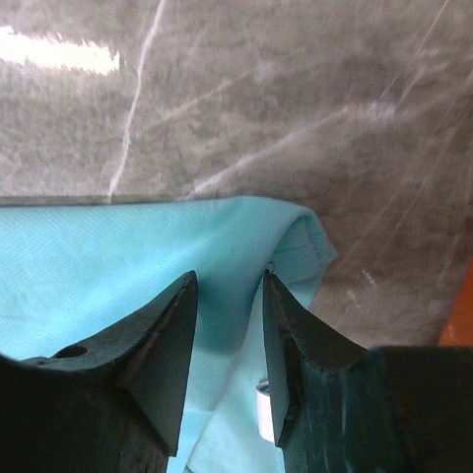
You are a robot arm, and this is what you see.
- From the wrist camera view, is the cloth near column 21, row 281 on the gripper's left side? Return a boolean.
- true
- Along the tool's pointing axis, how far past the tip is the cloth near column 21, row 281? No need to be exact. Don't use digits.
- seven millimetres
